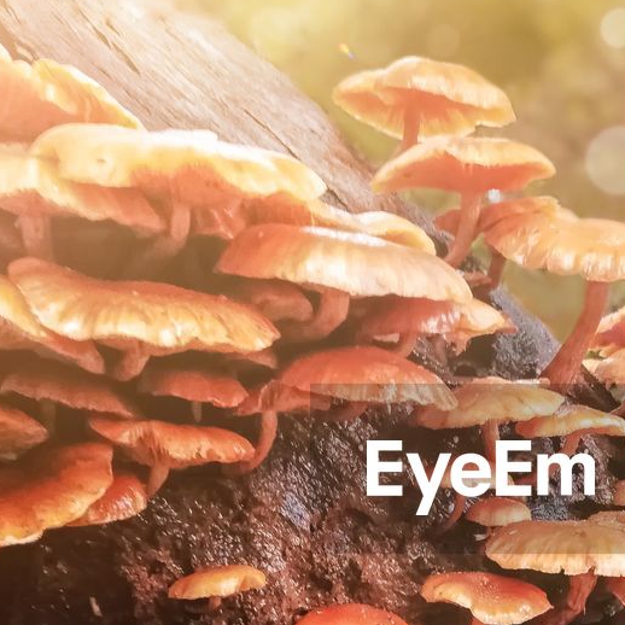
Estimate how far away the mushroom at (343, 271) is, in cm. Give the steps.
Opposite edges: (220, 254), (473, 296)
Actual size ~ 4.6 cm
Size in pixels = sqrt((473 - 220)**2 + (296 - 254)**2) = 256 px
Focal length ~ 1230 px
Depth = focal length * actual size / size in pixels = 1230 * 4.6 / 256 = 22.1 cm
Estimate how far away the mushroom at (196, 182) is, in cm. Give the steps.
Opposite edges: (48, 164), (323, 182)
Actual size ~ 4.5 cm
Size in pixels = sqrt((323 - 48)**2 + (182 - 164)**2) = 276 px
Depth = focal length * actual size / size in pixels = 1230 * 4.5 / 276 = 20.1 cm
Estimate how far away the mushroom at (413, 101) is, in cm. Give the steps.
Opposite edges: (344, 112), (495, 84)
Actual size ~ 3.5 cm
Size in pixels = sqrt((495 - 344)**2 + (112 - 84)**2) = 154 px
Depth = focal length * actual size / size in pixels = 1230 * 3.5 / 154 = 28.0 cm
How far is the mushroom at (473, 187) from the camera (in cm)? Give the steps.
Opposite edges: (446, 259), (550, 161)
Actual size ~ 3.1 cm
Size in pixels = sqrt((550 - 446)**2 + (259 - 161)**2) = 143 px
Depth = focal length * actual size / size in pixels = 1230 * 3.1 / 143 = 26.7 cm
